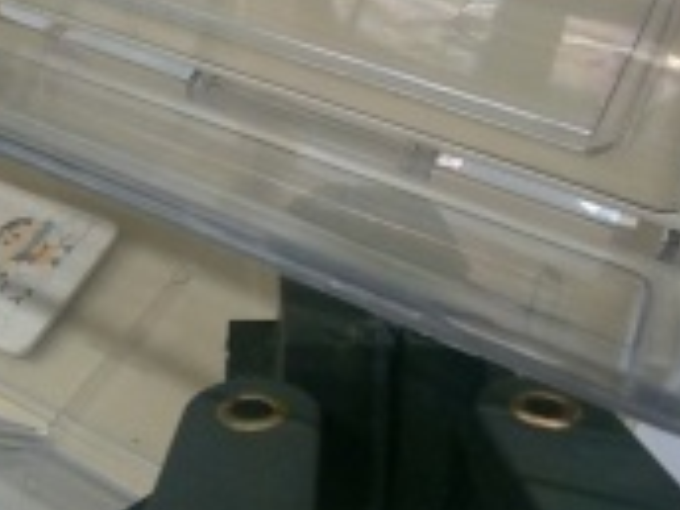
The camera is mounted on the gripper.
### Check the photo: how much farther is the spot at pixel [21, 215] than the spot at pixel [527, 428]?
around 0.225 m

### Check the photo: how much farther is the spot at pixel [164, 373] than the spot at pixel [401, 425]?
around 0.176 m

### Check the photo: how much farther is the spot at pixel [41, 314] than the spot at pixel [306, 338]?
around 0.187 m

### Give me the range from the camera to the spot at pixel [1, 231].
around 0.295 m

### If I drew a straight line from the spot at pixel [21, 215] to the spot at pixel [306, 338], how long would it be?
around 0.241 m

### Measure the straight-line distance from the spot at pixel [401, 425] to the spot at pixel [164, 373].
around 0.187 m

